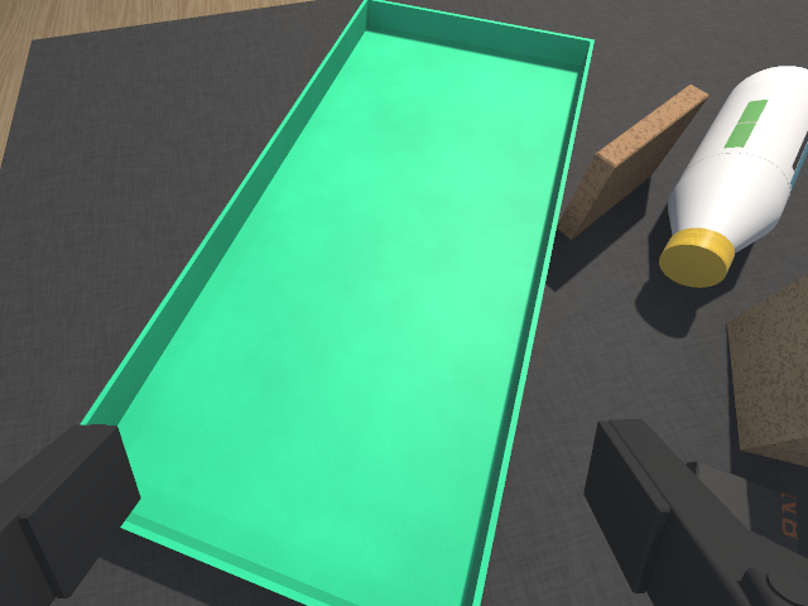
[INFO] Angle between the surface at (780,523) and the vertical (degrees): 90 deg
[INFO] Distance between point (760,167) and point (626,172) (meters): 0.063 m
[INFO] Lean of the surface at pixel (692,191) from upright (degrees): 27 deg
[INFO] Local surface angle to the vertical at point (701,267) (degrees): 0 deg
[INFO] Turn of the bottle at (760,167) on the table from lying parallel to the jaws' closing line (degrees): 53 deg
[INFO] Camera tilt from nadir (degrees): 27 deg
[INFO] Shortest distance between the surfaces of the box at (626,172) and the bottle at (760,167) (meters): 0.013 m
